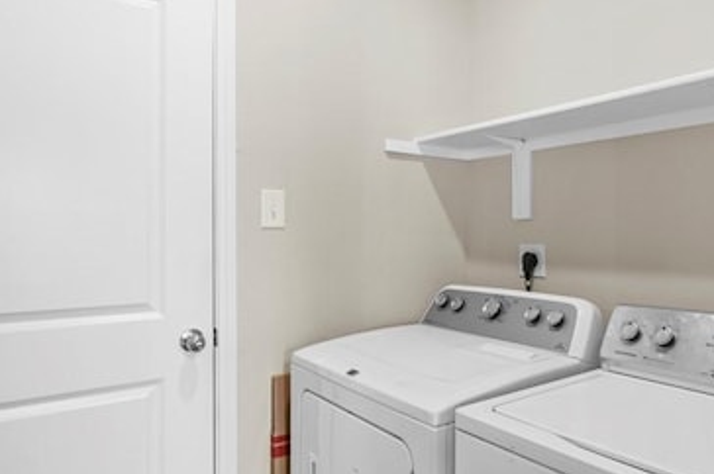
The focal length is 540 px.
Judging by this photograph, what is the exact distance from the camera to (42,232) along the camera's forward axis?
4.92ft

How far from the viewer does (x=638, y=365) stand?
4.24 ft

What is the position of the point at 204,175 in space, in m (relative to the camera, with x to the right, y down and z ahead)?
(-0.43, -0.18, 1.69)

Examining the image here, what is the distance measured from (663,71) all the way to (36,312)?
184 centimetres

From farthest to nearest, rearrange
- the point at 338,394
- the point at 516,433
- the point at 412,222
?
the point at 412,222 > the point at 338,394 > the point at 516,433

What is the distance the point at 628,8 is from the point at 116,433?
196cm

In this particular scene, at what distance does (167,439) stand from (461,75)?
1.70 metres

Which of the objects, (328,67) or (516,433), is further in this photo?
(328,67)

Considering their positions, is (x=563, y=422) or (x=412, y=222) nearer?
(x=563, y=422)

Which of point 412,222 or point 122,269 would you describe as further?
point 412,222

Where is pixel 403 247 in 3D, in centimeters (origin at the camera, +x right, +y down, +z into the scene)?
(19, 4, 207)

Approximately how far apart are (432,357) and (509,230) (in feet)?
2.48

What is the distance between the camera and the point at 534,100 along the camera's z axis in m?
1.96

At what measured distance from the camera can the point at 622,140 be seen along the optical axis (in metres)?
1.62

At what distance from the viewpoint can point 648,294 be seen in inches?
60.3

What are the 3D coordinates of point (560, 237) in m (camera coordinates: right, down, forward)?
(0.72, 0.00, 1.84)

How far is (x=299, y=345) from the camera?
1.84 m

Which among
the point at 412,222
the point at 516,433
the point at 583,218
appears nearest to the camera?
the point at 516,433

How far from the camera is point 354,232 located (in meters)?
1.96

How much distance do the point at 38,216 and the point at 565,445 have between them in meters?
1.35

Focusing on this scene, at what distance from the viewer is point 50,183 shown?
150cm

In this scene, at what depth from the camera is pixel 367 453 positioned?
1.31m

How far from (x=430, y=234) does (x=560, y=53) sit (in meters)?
0.83
